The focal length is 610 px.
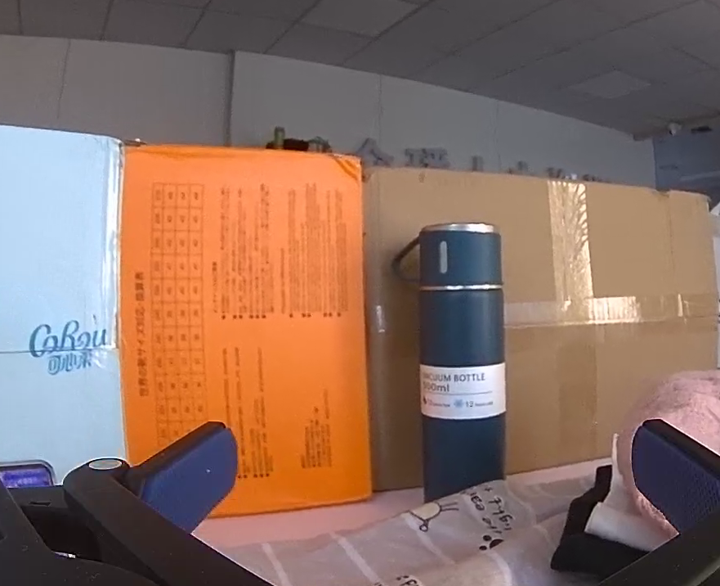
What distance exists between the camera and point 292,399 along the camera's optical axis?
0.468 metres

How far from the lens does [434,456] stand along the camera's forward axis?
0.450 meters

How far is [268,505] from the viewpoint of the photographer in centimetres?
45.5

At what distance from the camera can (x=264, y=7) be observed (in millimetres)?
3395

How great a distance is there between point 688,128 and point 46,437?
19.973 feet

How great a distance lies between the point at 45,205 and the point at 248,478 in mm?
249

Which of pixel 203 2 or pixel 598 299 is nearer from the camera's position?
pixel 598 299

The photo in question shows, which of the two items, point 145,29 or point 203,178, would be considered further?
point 145,29

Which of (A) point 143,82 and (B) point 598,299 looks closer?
(B) point 598,299

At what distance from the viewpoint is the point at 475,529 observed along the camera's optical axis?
37.0 centimetres

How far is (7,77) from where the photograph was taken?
3.357 m

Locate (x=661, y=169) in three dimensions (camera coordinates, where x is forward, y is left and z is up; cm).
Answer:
(555.8, -303.0, 125.9)

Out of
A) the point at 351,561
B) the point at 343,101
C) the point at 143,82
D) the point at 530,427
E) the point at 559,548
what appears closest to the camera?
the point at 559,548

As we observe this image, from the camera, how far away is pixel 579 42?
3.717m

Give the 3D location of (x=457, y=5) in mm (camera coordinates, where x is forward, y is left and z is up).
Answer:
(3352, -549, 1727)

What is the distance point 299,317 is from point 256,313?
34 mm

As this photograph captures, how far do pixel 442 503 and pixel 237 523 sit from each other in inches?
6.20

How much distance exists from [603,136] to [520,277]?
5.567 metres

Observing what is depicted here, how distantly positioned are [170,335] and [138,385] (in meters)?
0.045

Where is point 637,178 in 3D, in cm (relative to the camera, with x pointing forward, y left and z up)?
(556.6, -275.0, 114.1)

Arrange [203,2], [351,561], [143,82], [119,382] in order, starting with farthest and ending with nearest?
[143,82]
[203,2]
[119,382]
[351,561]

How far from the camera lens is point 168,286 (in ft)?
1.448

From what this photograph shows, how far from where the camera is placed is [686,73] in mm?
3973
